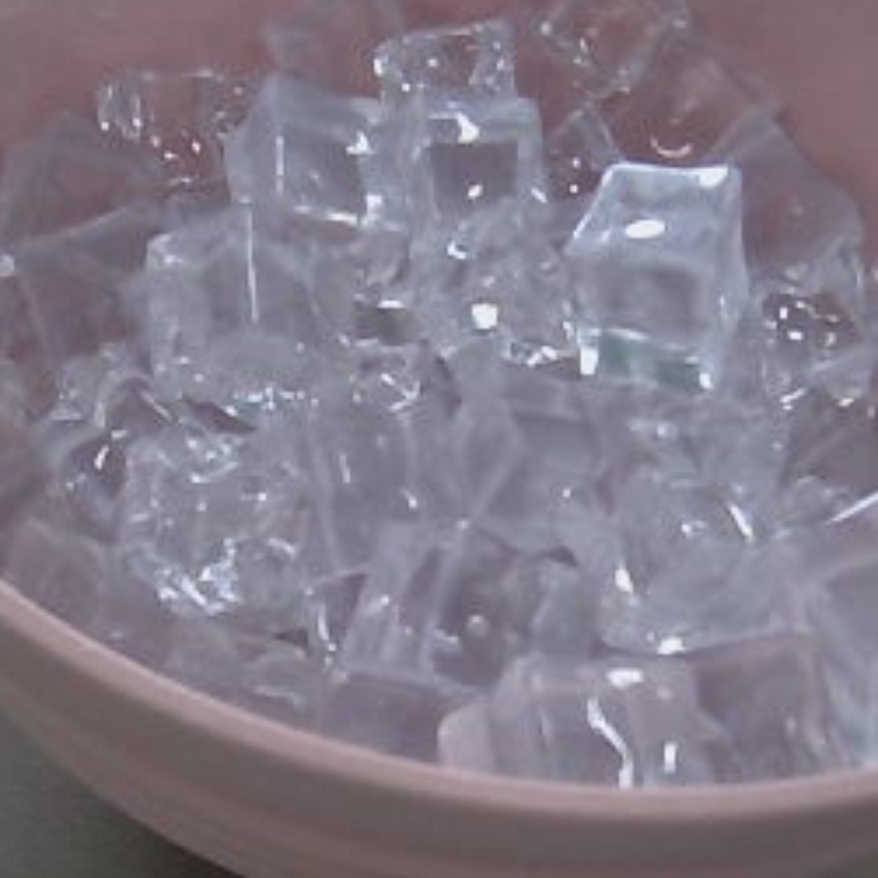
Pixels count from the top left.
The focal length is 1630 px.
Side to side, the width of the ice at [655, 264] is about 2.4 centimetres.
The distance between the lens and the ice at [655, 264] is 23.0 centimetres.
